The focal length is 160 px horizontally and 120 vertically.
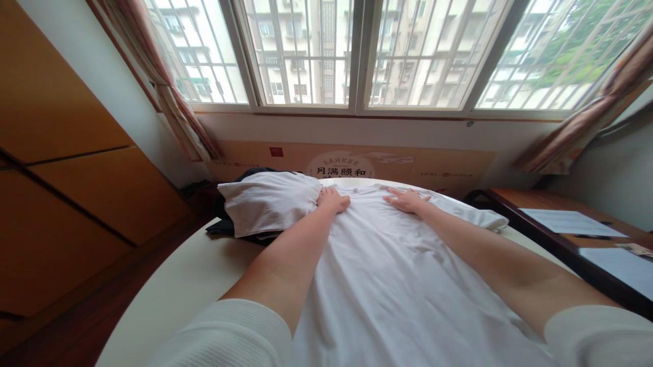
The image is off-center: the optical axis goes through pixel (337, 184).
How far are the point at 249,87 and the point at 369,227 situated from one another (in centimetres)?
140.6

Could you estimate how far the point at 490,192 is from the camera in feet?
3.997

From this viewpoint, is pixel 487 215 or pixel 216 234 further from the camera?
pixel 487 215

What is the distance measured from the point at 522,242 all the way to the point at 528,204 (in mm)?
921

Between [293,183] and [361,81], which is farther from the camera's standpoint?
[361,81]

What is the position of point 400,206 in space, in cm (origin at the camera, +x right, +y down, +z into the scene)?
(17.9, 8.4, 46.7)

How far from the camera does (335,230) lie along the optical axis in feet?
1.314

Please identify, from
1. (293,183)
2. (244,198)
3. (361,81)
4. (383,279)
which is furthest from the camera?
(361,81)

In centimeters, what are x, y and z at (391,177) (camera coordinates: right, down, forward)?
(46.1, -7.8, 141.0)

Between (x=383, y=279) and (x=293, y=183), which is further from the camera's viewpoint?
(x=293, y=183)

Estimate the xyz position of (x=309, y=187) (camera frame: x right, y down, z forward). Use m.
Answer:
(-0.079, 0.011, 0.456)

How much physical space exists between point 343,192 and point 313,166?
35.39 inches

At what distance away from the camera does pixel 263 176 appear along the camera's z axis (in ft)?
1.334

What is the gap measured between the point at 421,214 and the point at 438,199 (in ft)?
0.569

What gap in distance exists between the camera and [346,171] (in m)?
1.422

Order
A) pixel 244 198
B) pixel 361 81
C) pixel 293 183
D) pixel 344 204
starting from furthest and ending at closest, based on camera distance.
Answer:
pixel 361 81, pixel 344 204, pixel 293 183, pixel 244 198

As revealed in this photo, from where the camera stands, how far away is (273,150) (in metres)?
1.352

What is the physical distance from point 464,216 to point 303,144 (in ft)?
3.862

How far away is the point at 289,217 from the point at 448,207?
1.469 feet

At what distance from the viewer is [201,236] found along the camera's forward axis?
37.7cm

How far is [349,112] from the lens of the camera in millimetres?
1137

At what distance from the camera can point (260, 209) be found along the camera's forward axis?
0.337 metres

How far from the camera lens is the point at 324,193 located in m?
0.549
